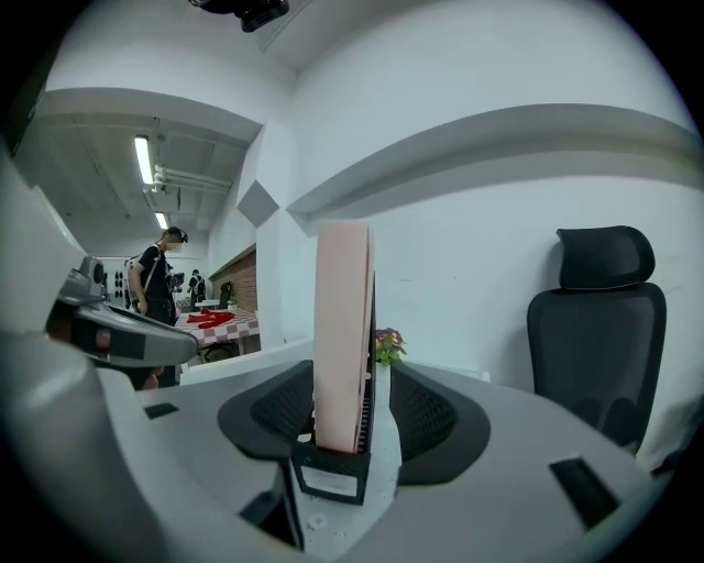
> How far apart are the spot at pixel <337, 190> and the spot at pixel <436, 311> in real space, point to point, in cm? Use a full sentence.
The 3D distance between the spot at pixel <337, 190> and the spot at pixel <436, 311> comes to 66.2 cm.
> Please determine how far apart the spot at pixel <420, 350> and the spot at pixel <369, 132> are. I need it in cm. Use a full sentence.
Measured in 3D, the distance from the spot at pixel <420, 350> to the spot at pixel <369, 132> is 82.2 cm.
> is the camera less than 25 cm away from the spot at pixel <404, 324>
No.
